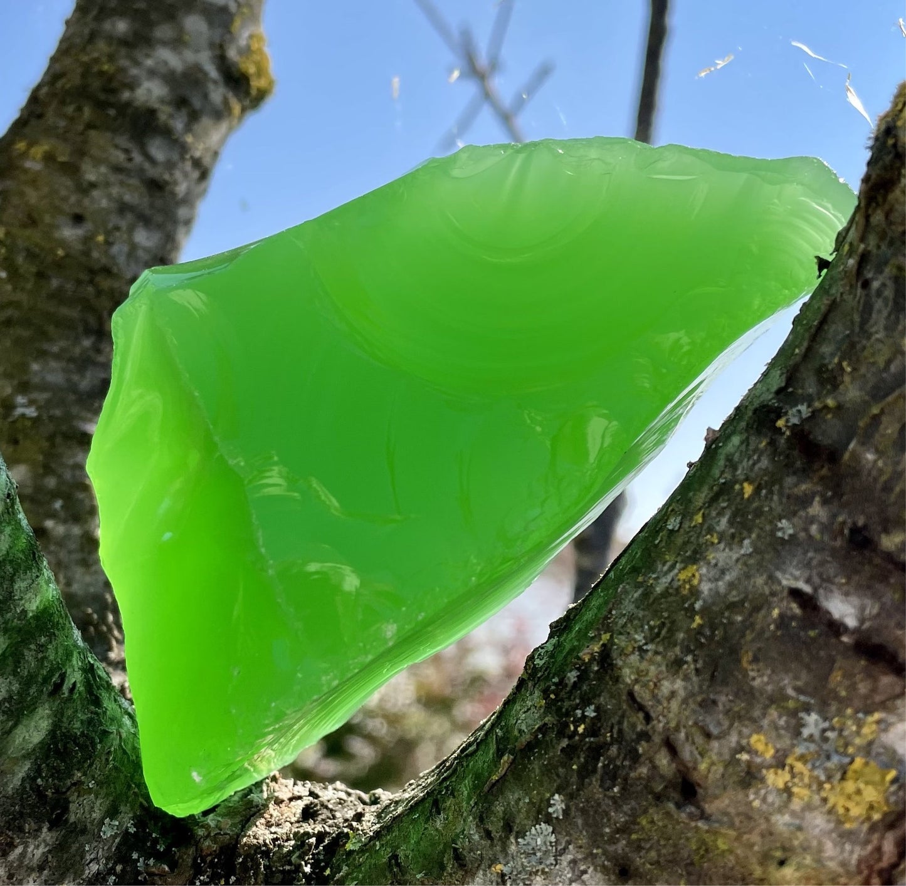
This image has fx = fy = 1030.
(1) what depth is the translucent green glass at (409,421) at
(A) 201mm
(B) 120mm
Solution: A
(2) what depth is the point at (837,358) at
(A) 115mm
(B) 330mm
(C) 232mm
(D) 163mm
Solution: D
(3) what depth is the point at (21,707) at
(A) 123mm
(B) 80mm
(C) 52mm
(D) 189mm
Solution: D
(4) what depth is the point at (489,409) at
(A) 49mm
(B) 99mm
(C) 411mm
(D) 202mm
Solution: D
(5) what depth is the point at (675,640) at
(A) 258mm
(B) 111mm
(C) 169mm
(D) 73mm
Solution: C
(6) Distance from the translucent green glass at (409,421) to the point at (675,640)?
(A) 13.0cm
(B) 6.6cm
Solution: B
